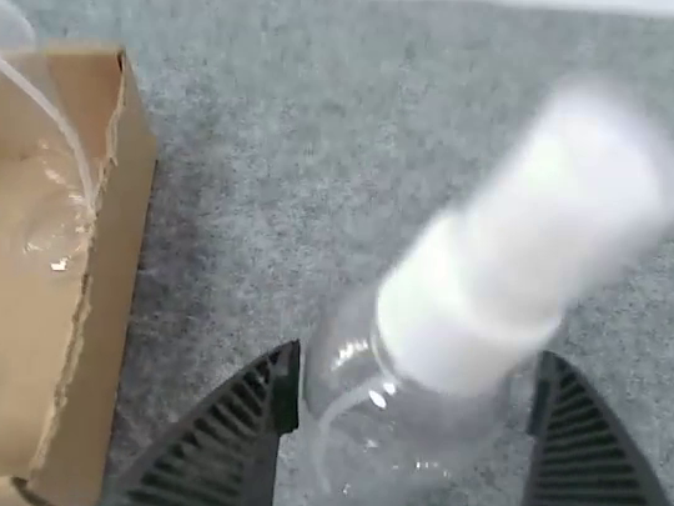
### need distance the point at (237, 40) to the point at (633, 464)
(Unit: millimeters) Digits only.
259

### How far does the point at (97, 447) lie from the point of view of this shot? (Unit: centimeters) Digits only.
17.1

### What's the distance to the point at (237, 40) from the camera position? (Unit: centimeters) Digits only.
28.4

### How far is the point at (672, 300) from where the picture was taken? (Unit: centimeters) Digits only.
21.3

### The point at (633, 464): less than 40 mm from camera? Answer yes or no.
no

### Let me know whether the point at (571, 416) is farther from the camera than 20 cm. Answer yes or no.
no

